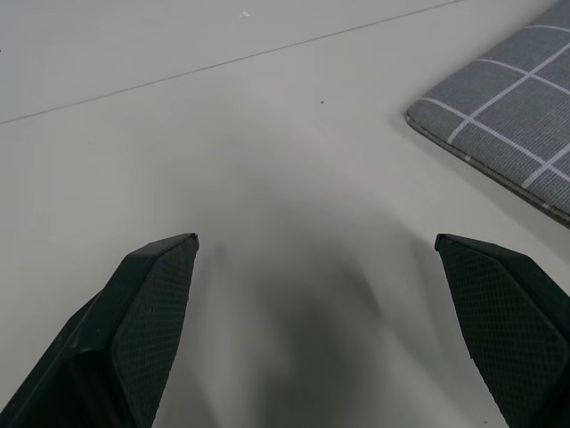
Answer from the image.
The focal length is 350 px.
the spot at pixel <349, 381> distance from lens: 0.096 m
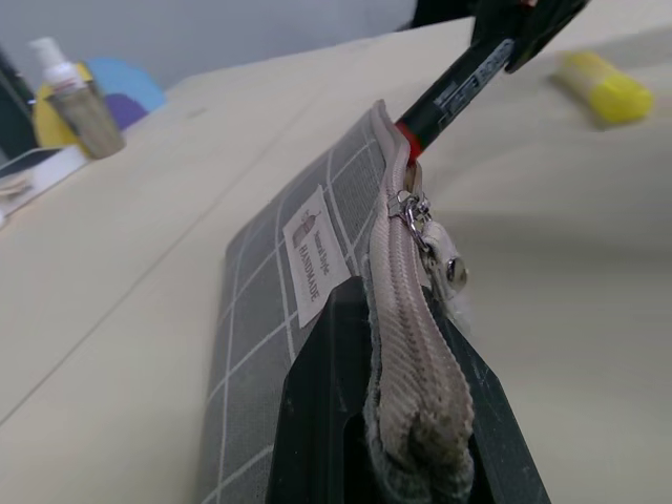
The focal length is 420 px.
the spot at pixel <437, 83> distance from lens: 0.177 m
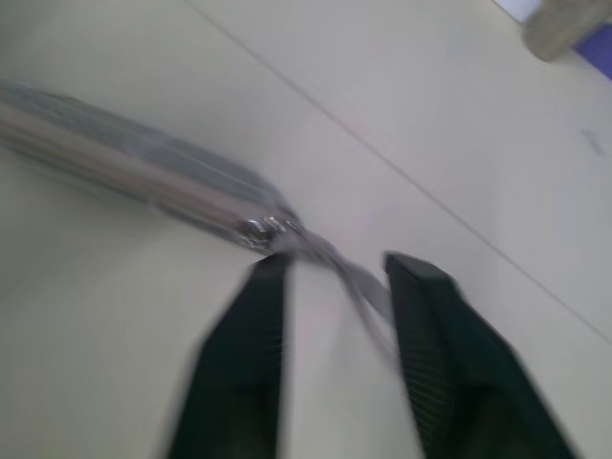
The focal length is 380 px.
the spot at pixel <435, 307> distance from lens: 0.071 m
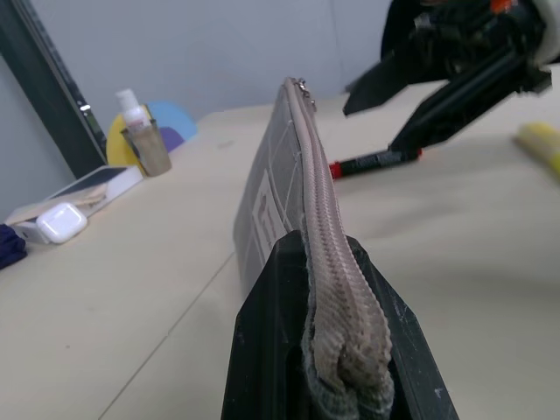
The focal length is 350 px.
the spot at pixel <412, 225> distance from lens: 0.278 m
